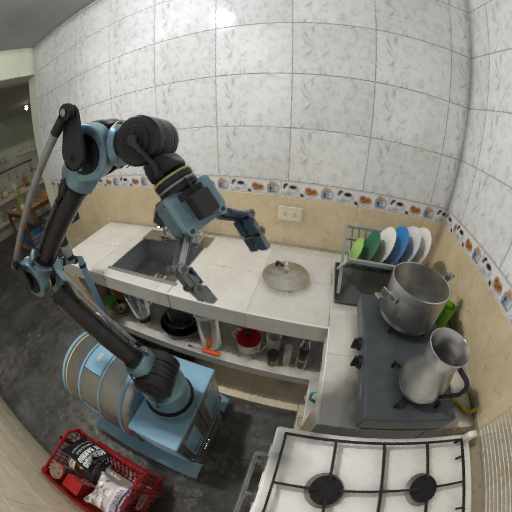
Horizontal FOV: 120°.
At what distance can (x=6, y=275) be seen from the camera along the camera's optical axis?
2323 millimetres

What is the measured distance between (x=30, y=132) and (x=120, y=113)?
528.2 centimetres

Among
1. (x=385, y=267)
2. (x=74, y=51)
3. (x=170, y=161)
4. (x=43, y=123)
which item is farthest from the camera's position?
(x=43, y=123)

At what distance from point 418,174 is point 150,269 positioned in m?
1.42

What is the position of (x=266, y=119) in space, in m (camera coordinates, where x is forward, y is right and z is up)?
(0.932, 0.045, 0.581)

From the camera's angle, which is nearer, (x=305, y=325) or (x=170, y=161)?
(x=170, y=161)

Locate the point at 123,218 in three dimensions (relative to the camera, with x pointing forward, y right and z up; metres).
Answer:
(1.469, -0.889, 0.252)

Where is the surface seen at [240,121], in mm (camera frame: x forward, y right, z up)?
(964, -68, 590)

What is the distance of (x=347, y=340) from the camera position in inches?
29.31

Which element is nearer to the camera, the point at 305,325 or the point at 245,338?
the point at 305,325

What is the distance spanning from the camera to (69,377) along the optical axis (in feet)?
2.65

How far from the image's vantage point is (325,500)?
309mm

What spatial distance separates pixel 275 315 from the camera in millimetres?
849

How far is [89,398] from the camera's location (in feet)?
2.54

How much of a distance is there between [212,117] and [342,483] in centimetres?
135.9

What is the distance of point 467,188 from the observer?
2.325 ft

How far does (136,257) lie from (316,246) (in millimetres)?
979

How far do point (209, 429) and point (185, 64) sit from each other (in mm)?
1790

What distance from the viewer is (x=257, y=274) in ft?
3.43

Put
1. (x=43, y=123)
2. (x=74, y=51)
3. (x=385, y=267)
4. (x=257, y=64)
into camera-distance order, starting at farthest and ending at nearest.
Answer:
(x=43, y=123) > (x=74, y=51) > (x=257, y=64) > (x=385, y=267)

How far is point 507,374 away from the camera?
13.85 inches

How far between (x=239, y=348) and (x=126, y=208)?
1108mm
